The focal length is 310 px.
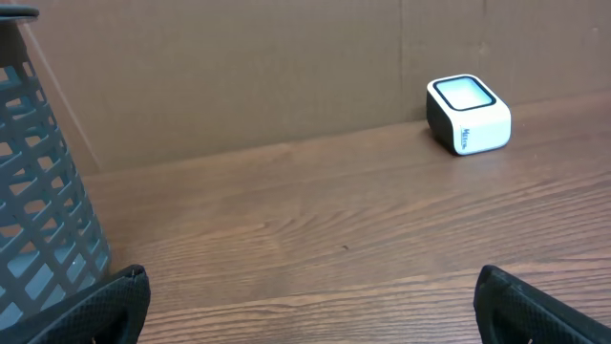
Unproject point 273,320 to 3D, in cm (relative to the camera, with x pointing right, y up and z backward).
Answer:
(-3.1, -13.3, -27.8)

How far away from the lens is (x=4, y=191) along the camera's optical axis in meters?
0.211

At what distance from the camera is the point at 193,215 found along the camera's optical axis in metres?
0.448

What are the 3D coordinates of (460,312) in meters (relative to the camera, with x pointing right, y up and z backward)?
(0.127, -0.116, -0.255)

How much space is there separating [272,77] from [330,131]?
0.499 ft

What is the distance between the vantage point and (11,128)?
225mm

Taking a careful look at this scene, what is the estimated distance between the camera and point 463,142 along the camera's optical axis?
0.459m

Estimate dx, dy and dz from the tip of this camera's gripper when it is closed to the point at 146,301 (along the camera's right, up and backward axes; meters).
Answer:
(-0.045, -0.003, 0.007)

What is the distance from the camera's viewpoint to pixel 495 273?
84mm

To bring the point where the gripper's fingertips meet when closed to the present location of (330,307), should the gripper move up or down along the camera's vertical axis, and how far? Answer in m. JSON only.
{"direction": "down", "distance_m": 0.088}

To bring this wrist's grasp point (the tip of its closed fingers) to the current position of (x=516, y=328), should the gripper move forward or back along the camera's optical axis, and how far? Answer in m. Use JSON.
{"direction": "back", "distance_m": 0.023}

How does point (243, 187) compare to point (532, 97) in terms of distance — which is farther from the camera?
point (532, 97)

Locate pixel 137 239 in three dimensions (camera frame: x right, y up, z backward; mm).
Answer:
(-231, -90, -419)

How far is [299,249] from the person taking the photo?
351 millimetres

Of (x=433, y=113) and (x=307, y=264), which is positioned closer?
(x=307, y=264)

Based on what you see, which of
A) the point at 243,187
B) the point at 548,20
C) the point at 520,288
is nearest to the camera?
the point at 520,288

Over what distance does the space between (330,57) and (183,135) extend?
0.323 meters

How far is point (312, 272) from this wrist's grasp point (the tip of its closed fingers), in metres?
0.234

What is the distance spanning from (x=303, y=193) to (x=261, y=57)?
10.46 inches

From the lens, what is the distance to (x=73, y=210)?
281mm

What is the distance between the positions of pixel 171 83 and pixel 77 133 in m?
0.227

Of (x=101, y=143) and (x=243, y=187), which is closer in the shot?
(x=243, y=187)

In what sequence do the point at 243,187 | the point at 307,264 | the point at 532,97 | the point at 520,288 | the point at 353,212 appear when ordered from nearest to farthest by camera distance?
1. the point at 520,288
2. the point at 307,264
3. the point at 353,212
4. the point at 243,187
5. the point at 532,97

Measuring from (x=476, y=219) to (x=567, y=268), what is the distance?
0.299 feet

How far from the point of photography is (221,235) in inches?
15.64

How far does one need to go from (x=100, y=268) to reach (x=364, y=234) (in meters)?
0.279

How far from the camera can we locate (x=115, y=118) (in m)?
0.598
